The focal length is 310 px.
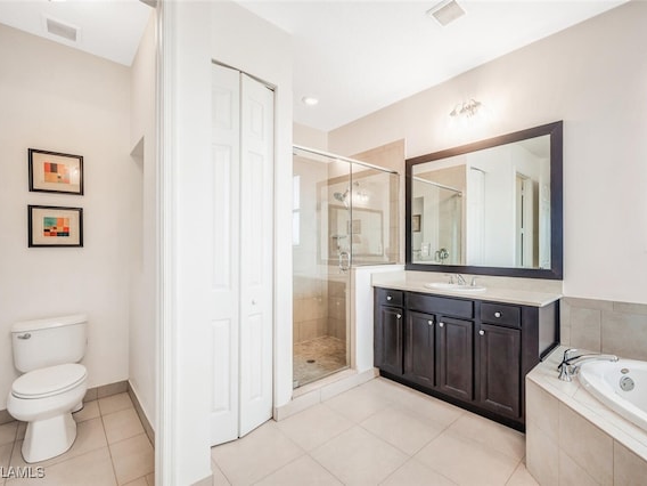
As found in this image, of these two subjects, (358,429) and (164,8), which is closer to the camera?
(164,8)

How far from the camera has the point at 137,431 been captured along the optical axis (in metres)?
2.17

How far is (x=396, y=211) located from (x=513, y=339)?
174 centimetres

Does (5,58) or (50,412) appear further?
(5,58)

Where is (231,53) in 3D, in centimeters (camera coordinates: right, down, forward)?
(-59, -122, 205)

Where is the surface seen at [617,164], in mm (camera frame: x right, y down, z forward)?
(1959, -518, 2047)

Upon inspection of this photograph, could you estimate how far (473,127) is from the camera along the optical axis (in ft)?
9.20

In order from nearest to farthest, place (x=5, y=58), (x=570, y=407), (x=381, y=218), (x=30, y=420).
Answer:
(x=570, y=407) < (x=30, y=420) < (x=5, y=58) < (x=381, y=218)

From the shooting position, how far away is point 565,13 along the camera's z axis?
213cm

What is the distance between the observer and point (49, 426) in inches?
75.7

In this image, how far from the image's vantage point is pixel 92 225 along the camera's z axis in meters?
2.60

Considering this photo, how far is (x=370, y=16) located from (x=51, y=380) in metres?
3.17

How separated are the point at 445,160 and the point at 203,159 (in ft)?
7.54

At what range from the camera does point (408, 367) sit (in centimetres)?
271

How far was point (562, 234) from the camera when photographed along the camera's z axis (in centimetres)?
228

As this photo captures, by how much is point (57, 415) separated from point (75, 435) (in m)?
0.25

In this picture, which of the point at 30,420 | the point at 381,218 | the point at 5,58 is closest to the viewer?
the point at 30,420

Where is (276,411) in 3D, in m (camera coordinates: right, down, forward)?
(-0.33, 1.19, 2.24)

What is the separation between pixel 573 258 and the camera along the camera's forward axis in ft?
7.36

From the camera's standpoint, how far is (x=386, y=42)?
2.46 meters

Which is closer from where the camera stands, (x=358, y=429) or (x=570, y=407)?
(x=570, y=407)

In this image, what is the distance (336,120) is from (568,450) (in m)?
3.69

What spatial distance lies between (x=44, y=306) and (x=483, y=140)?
376 centimetres
